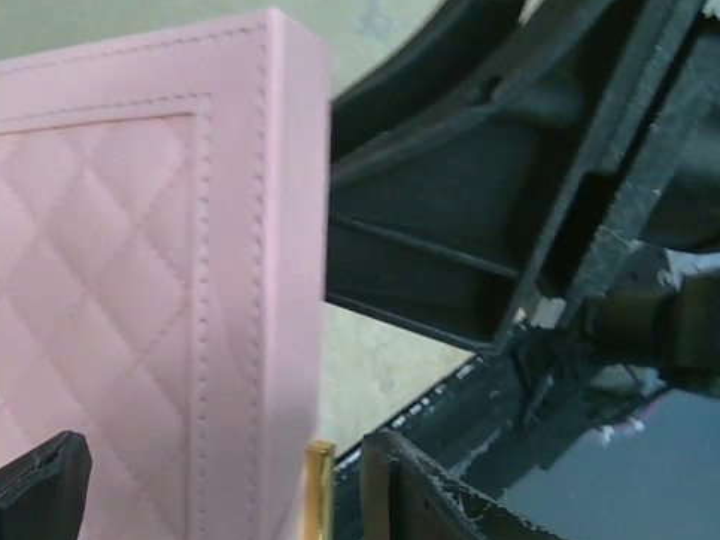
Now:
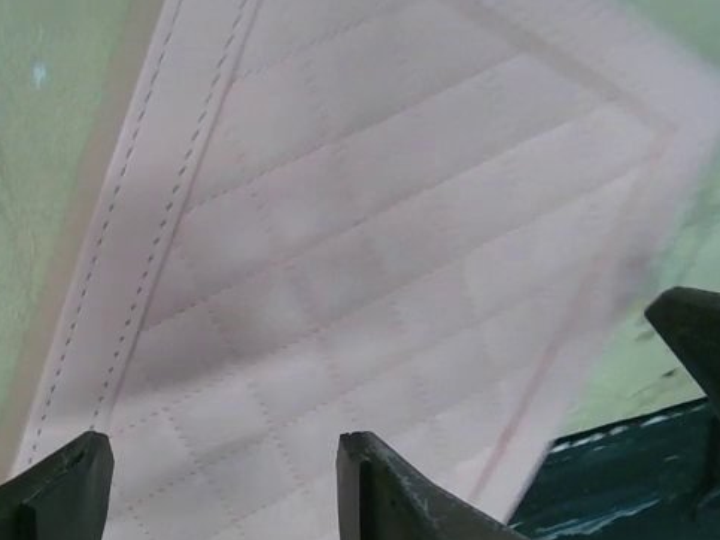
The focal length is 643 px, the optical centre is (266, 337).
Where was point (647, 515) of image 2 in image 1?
[498, 445]
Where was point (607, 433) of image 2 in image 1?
[432, 395]
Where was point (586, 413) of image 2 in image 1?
[407, 386]
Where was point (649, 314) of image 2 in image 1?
moved
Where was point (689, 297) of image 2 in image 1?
moved
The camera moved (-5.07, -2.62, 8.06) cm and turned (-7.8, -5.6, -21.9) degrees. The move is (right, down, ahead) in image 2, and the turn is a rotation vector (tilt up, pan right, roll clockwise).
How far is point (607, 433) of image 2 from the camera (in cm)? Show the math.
Match in image 1: (432, 395)
Lens distortion: small
With the camera's turn undone = (432, 395) rotated by (7.8, 5.6, 21.9) degrees = (480, 381)
Disparity in x = 480 − 607 = -127 px
Pixels from centre = 480 − 266 = 214 px
Depth = (focal length × move right − pixels from centre × move ahead) / disparity = (643 × (-5.07) − 214 × 8.06) / (-127) = (-3260.01 − 1724.84) / (-127) = -4984.85 / (-127) = 39.3 cm
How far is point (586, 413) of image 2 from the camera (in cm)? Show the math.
Match in image 1: (407, 386)
Lens distortion: small
With the camera's turn undone = (407, 386) rotated by (7.8, 5.6, 21.9) degrees = (459, 363)
Disparity in x = 459 − 586 = -127 px
Pixels from centre = 459 − 266 = 193 px
Depth = (focal length × move right − pixels from centre × move ahead) / disparity = (643 × (-5.07) − 193 × 8.06) / (-127) = (-3260.01 − 1555.58) / (-127) = -4815.59 / (-127) = 37.9 cm
